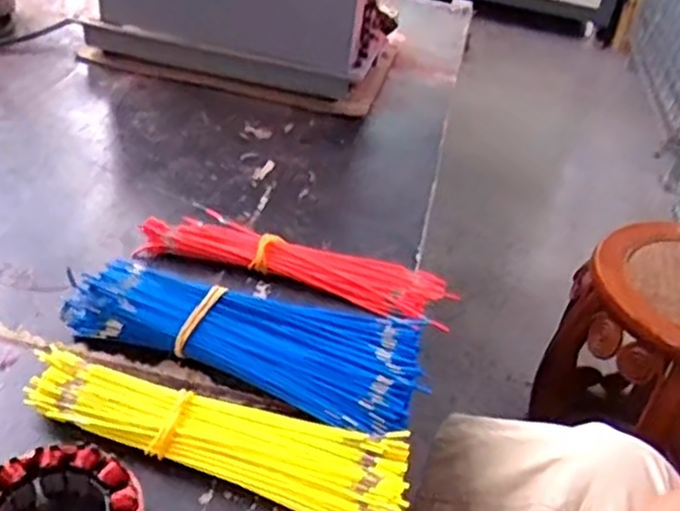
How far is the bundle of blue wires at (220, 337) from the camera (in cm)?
51.3
